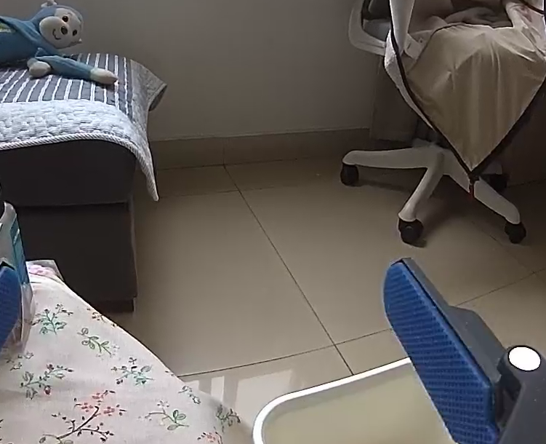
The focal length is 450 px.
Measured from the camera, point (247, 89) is 128 cm away.
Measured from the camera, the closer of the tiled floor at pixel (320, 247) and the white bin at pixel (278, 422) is the white bin.
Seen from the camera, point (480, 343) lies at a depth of 8 cm.
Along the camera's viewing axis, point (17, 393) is 33 cm out.
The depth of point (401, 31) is 79 cm.
